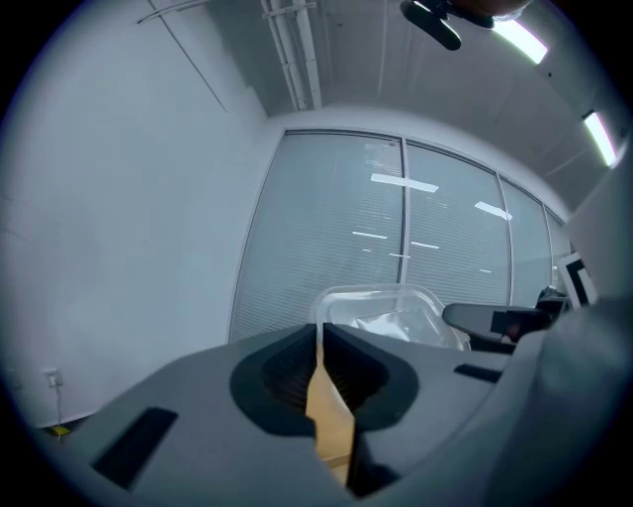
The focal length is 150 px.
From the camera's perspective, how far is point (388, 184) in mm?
945

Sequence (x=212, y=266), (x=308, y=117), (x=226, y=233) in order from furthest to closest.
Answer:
(x=308, y=117), (x=226, y=233), (x=212, y=266)

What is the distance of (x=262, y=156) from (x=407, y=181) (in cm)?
116.1

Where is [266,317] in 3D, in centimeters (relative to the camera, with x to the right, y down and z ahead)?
(-32.0, 41.1, 87.5)

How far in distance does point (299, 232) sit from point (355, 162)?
2.231 ft

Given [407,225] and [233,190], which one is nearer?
[407,225]

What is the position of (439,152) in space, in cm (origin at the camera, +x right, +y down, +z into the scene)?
(106.5, -86.7, 93.1)

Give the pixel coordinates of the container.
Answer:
[385, 310]

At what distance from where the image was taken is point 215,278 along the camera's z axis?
85.2cm

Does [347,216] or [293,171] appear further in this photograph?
[293,171]

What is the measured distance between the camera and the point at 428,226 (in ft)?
2.798

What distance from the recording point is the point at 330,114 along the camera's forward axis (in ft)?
3.624

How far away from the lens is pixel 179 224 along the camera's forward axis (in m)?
0.656

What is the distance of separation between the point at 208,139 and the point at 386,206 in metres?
1.254

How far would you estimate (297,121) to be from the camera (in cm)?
113.1

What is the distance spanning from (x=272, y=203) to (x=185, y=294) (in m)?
0.807

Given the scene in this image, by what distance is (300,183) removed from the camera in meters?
1.021

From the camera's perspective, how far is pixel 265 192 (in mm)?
1041
